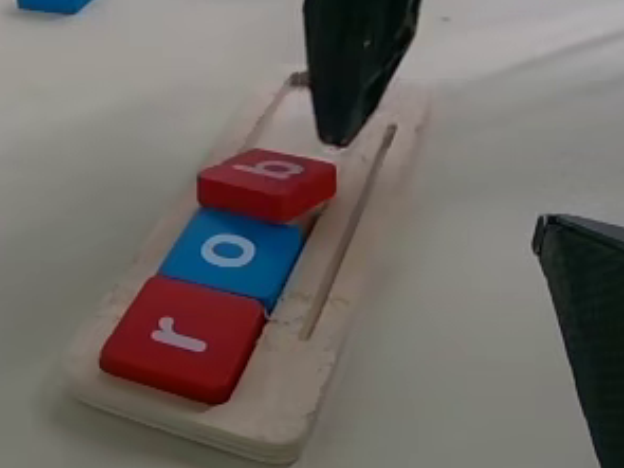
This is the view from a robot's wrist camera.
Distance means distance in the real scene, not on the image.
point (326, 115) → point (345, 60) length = 0.017m.
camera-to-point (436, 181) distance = 0.259m.
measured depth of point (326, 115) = 0.244m.
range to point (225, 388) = 0.178m.
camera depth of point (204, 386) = 0.177m.
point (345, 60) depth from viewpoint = 0.239m.
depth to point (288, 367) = 0.189m.
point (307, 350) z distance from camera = 0.193m.
